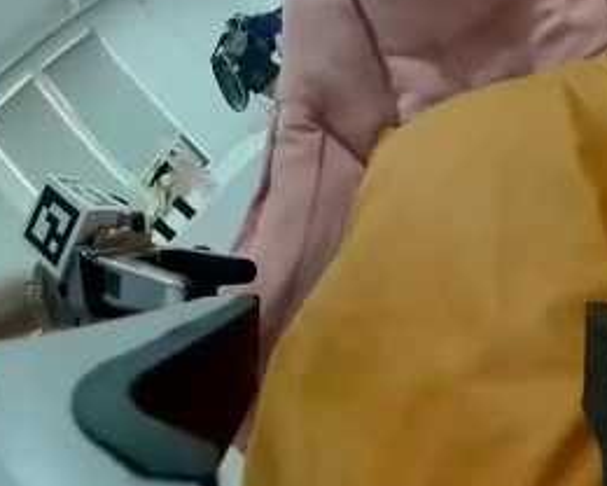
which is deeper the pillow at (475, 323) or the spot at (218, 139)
The spot at (218, 139).
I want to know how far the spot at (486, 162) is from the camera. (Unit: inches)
Maybe 9.5in.
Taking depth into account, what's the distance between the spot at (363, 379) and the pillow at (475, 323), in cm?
They're about 8.8cm apart.
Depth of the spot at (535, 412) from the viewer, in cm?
Close to 14.3cm.
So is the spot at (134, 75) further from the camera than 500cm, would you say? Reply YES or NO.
NO
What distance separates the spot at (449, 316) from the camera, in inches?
Roughly 8.0in.
